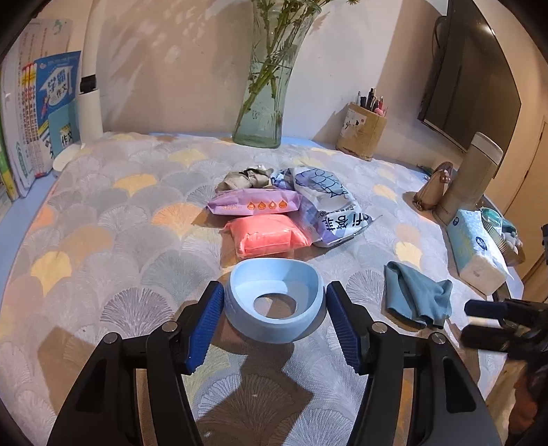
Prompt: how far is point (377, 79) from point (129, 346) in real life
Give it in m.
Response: 0.616 metres.

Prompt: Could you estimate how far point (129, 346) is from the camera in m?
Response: 0.058 metres.

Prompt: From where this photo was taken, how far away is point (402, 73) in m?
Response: 0.389 metres.

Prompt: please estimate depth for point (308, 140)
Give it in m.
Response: 0.479 metres.

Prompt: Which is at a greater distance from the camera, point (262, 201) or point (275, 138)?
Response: Point (275, 138).

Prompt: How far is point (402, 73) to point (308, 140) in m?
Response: 0.344 metres.

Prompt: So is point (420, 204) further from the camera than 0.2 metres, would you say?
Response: Yes.

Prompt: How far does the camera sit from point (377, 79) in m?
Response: 0.400 metres.

